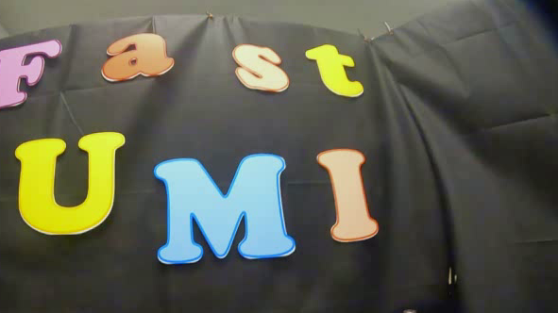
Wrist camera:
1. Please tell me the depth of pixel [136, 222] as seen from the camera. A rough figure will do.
64 cm.
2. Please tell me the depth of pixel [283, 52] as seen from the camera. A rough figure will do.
103 cm.
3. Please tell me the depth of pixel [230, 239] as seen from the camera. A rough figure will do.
69 cm.
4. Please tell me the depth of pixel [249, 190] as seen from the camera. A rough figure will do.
76 cm.
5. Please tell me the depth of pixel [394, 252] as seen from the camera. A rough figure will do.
83 cm.
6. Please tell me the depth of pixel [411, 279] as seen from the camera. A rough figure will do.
81 cm.
